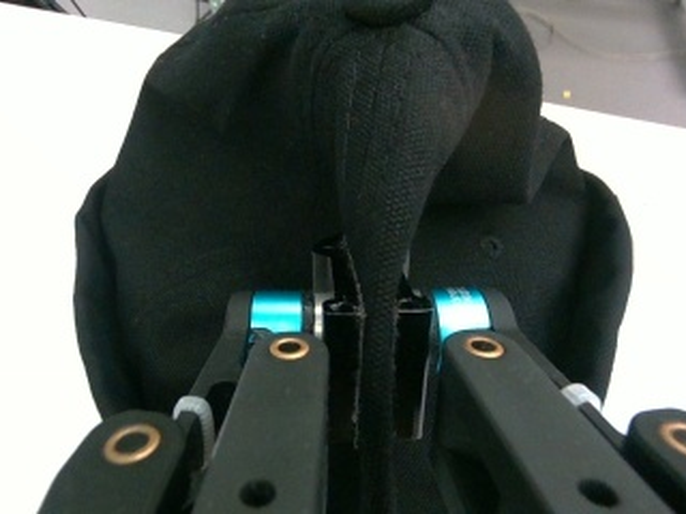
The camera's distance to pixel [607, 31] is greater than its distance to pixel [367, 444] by one hundred forty-six centimetres.
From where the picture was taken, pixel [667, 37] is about one hundred fifty-two centimetres away.
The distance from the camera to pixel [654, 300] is eighteen centimetres.
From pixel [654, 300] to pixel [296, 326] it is sixteen centimetres.
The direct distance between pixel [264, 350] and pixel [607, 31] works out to one hundred eighty-five centimetres.
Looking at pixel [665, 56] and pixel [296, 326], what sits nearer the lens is pixel [296, 326].
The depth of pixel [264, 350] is seven centimetres.
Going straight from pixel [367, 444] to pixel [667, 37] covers one hundred eighty-nine centimetres.
